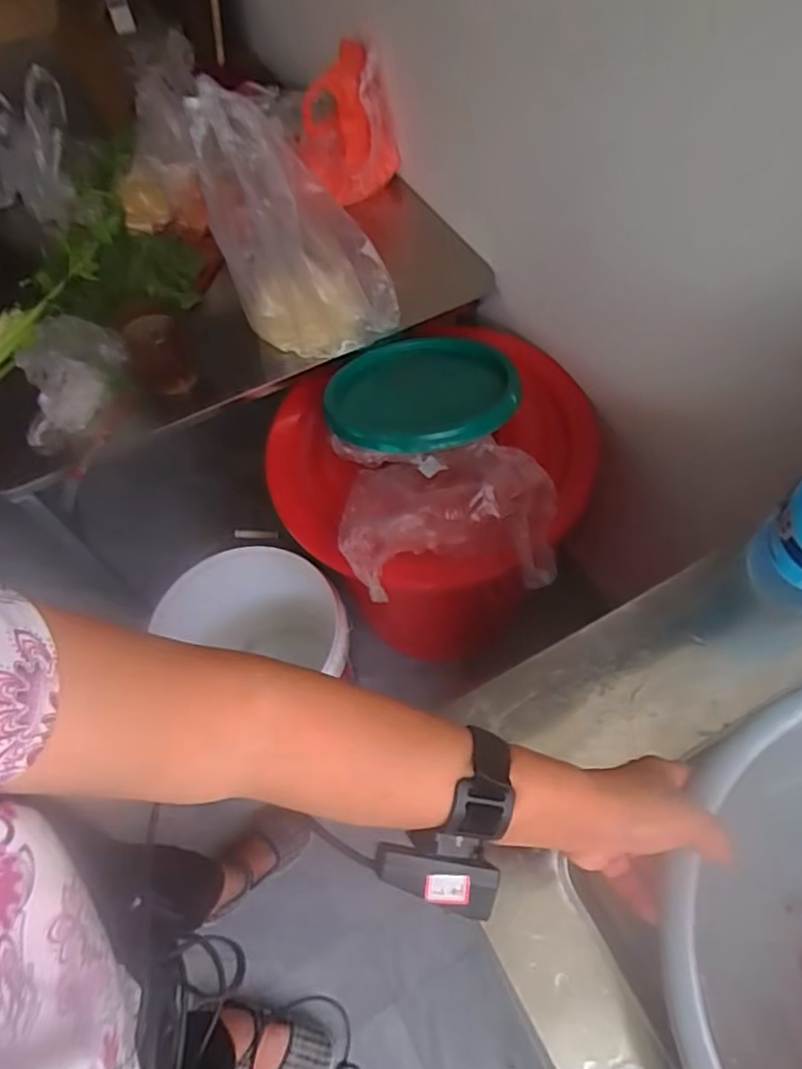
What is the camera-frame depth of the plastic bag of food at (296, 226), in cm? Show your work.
Opposite edges: (206, 75), (328, 359)
Actual span across the view ≈ 43.8 cm
Apparent span = √((328 - 206)² + (359 - 75)²) = 309 px
Focal length ≈ 640 px
Depth = focal length · actual span / apparent span = 640 · 43.8 / 309 = 90.7 cm
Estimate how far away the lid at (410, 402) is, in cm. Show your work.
Opposite edges: (322, 409), (520, 381)
Actual span across the view ≈ 30.0 cm
Apparent span = √((520 - 322)² + (409 - 381)²) = 200 px
Depth = focal length · actual span / apparent span = 640 · 30.0 / 200 = 96.0 cm
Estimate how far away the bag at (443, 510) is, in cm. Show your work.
Opposite edges: (341, 518), (553, 518)
Actual span across the view ≈ 28.3 cm
Apparent span = 553 - 341 = 212 px
Depth = focal length · actual span / apparent span = 640 · 28.3 / 212 = 85.4 cm
